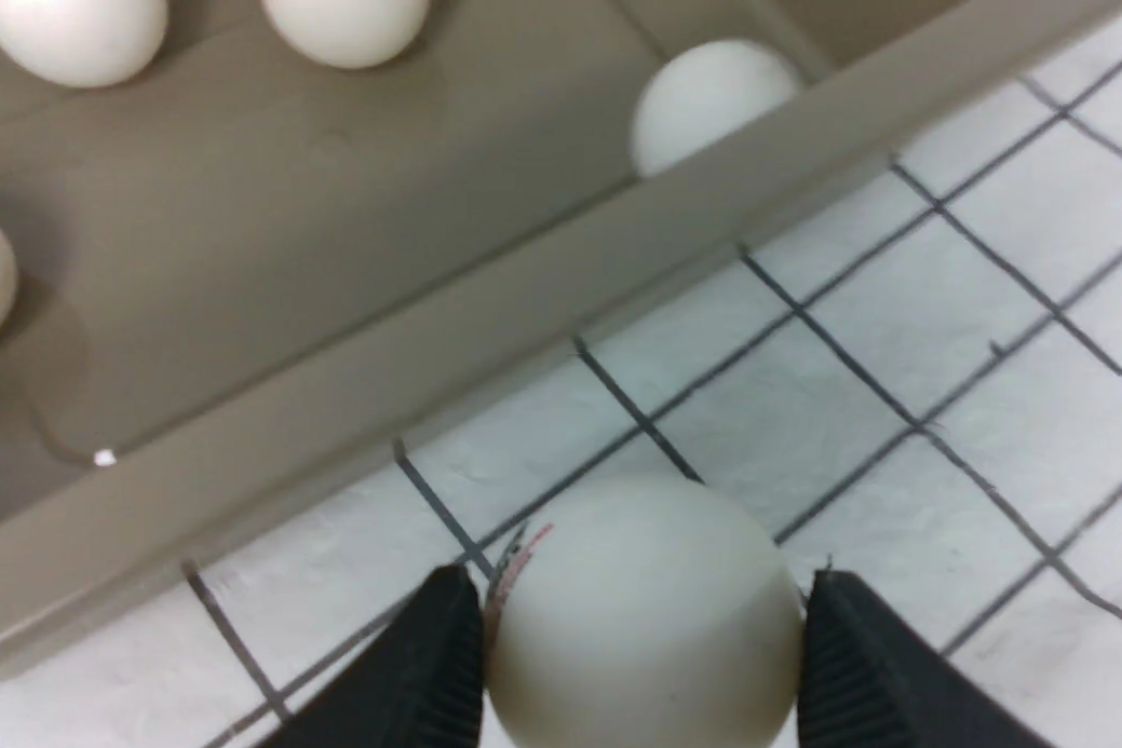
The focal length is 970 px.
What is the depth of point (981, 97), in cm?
15.1
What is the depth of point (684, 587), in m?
0.11
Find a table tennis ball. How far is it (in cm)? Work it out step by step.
Location: (731, 79)
Opposite edges: (632, 134), (778, 54)
Span in pixels = √((778 - 632)² + (134 - 54)²) = 166 px
Physical span ≈ 3.9 cm
Depth = focal length × physical span / span in pixels = 970 × 3.9 / 166 = 22.8 cm
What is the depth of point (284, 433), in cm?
12.0
